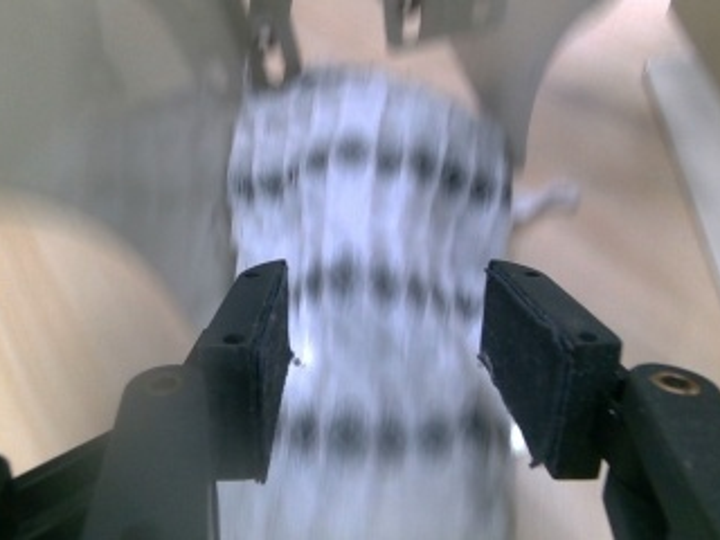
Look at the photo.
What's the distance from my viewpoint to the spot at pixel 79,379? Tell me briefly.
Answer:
Its depth is about 159 mm.
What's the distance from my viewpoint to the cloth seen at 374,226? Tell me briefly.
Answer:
Its depth is about 163 mm.
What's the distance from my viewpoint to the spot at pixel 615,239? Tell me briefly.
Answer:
Its depth is about 163 mm.
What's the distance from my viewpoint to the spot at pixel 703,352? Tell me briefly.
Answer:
Its depth is about 141 mm.
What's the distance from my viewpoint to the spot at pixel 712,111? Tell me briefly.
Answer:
Its depth is about 186 mm.
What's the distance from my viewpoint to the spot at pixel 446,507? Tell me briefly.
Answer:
Its depth is about 125 mm.
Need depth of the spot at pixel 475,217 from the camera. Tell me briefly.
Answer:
Roughly 170 mm from the viewpoint.
